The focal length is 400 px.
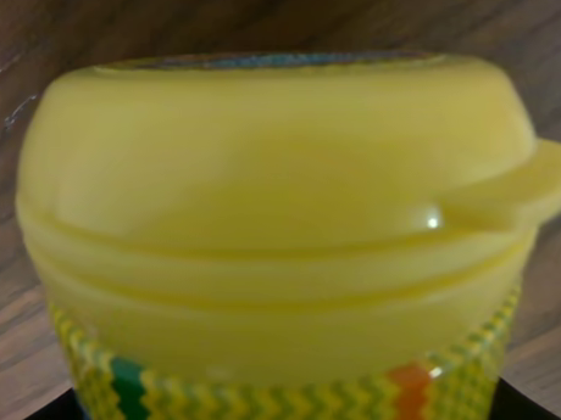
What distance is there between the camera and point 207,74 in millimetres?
75

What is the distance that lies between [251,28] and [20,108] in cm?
4.6

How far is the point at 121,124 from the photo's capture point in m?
0.076

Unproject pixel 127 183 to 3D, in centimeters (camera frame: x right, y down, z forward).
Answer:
(-3.1, -0.5, 7.9)

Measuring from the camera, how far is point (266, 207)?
75 mm

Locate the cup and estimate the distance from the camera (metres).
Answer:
(278, 225), 0.076 metres

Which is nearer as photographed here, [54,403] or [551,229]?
[54,403]

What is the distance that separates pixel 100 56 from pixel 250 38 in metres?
0.027

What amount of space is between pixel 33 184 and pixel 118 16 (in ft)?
0.124

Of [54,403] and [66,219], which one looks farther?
[66,219]

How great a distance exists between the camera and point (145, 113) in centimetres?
7.5

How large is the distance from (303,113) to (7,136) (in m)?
0.057

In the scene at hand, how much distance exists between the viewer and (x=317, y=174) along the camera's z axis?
7.4 centimetres

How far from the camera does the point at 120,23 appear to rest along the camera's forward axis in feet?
0.229

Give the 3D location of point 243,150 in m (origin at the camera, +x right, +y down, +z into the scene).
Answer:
(-0.007, -0.011, 0.074)

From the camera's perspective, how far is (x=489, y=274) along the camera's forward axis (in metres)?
0.090

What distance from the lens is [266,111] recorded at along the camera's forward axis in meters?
0.073
